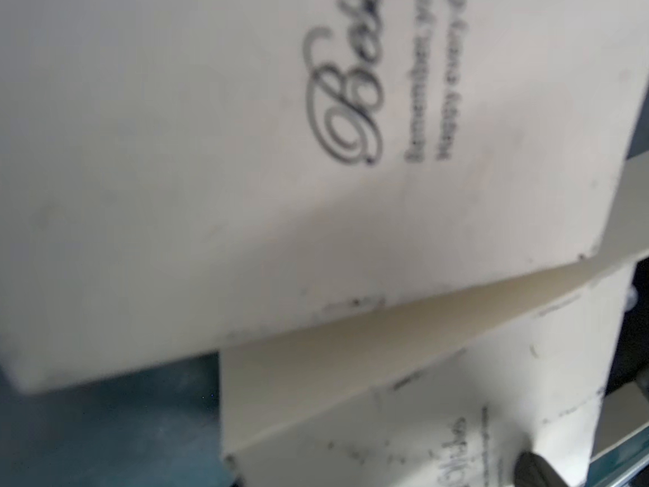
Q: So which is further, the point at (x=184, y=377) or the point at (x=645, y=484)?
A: point at (x=645, y=484)
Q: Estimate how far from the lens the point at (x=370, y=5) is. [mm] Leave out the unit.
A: 39
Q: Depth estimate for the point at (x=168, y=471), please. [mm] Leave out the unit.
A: 109
